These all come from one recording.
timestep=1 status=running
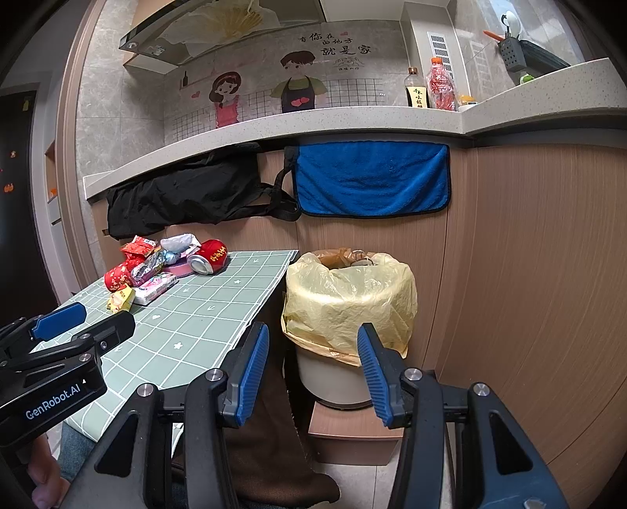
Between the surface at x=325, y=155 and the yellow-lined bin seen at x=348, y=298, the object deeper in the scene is the surface at x=325, y=155.
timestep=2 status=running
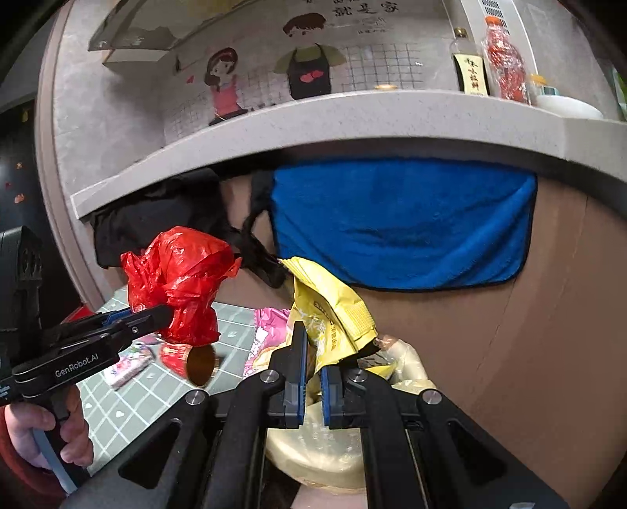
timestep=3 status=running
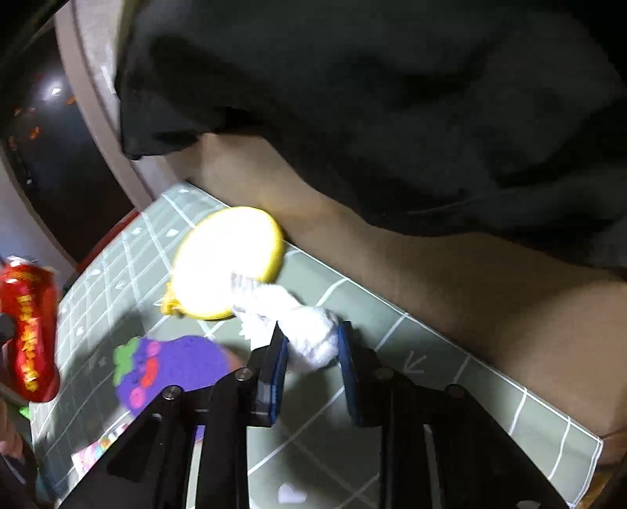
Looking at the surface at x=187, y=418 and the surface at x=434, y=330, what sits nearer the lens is the surface at x=187, y=418.
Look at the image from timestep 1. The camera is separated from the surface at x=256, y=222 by fifty-nine centimetres.
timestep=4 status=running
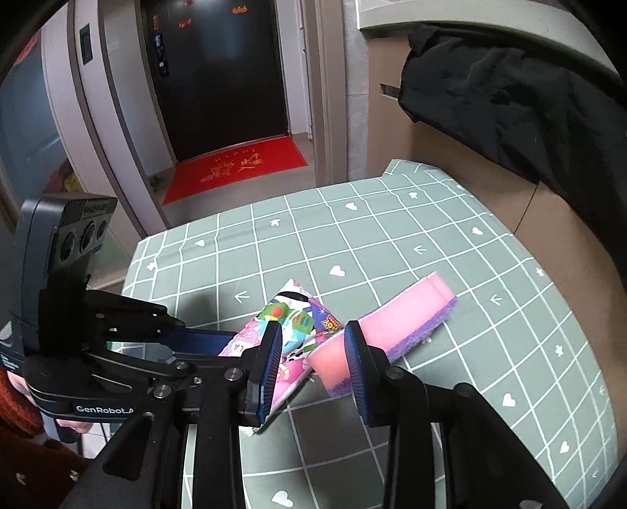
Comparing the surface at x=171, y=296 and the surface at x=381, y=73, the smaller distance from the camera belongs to the surface at x=171, y=296.
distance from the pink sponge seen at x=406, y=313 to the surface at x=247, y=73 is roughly two hundred one centimetres
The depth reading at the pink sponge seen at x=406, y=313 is fourteen centimetres.
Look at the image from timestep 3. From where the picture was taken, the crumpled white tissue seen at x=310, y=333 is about eleven centimetres away.
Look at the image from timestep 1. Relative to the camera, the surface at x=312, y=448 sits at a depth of forty-six centimetres.
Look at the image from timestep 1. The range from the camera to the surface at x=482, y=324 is thirty-nine centimetres.
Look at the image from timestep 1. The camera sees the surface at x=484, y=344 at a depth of thirty-seven centimetres.
